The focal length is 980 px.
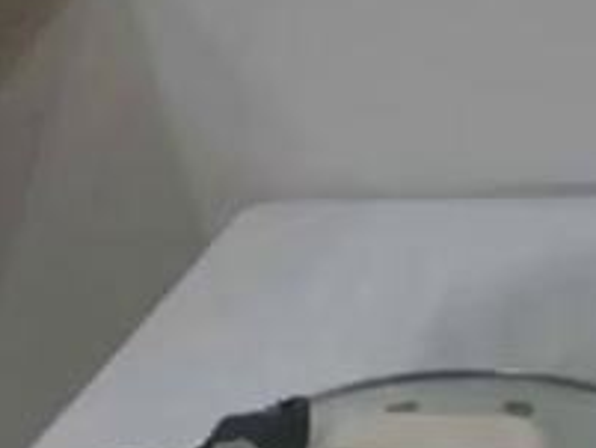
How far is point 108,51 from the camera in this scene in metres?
0.76

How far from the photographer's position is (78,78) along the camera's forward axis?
2.546 ft

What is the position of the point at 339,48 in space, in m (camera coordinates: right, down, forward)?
(0.032, -0.126, 0.705)

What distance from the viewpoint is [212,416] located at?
1.597ft

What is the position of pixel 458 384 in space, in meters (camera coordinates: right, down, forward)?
(0.078, 0.077, 0.467)

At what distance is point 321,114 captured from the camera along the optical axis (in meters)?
0.73

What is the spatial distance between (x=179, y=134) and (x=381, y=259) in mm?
220

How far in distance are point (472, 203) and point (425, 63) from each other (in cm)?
10.5

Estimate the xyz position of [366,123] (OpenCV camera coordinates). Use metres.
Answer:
(0.053, -0.075, 0.719)

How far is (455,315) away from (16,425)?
51.3 centimetres

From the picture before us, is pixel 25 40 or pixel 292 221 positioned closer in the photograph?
pixel 292 221

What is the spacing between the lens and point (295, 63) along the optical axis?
0.72 m

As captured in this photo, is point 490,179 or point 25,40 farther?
point 25,40

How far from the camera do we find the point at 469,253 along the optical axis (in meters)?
0.62

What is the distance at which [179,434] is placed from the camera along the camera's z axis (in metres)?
0.48

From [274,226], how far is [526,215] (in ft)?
0.58

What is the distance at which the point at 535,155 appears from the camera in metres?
0.69

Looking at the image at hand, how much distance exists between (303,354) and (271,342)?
2.6cm

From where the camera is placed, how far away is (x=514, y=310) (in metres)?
0.54

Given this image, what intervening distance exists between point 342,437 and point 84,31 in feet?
1.67
